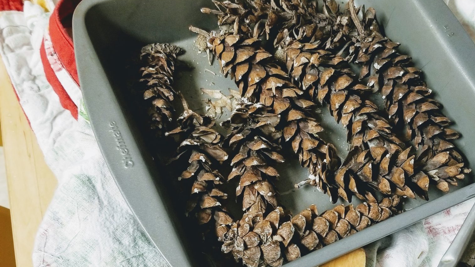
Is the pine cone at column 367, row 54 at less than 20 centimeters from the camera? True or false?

false

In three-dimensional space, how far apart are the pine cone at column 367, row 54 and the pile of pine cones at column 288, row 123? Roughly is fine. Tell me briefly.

About 6 centimeters, straight-line.

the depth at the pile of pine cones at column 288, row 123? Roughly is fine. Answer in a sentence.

It's 37 centimeters away.

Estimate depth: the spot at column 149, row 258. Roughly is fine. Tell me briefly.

Roughly 34 centimeters.

